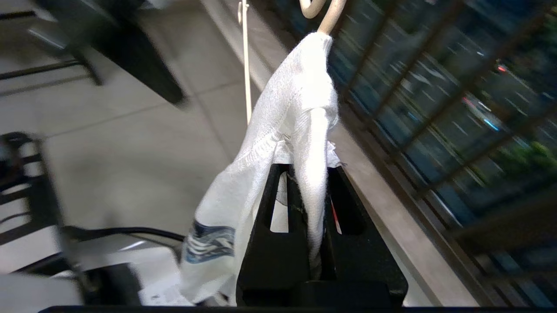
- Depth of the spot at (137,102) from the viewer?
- That's 124.4 cm.
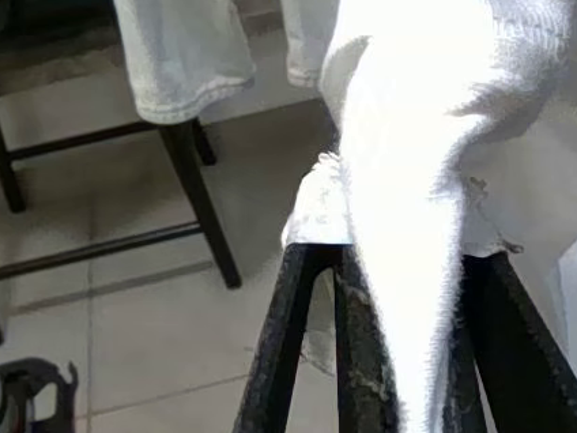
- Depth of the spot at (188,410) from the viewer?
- That's 130.0 cm.
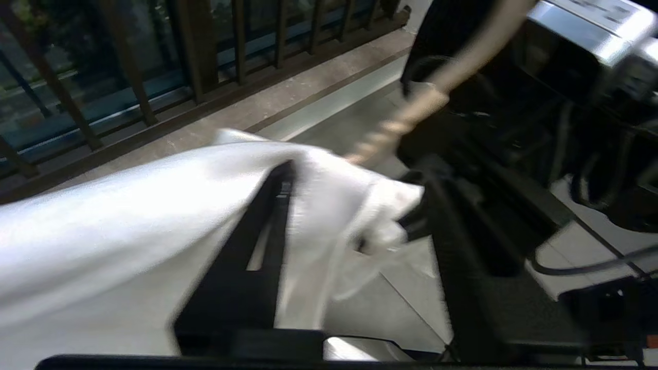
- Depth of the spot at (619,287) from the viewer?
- That's 43.2 cm.
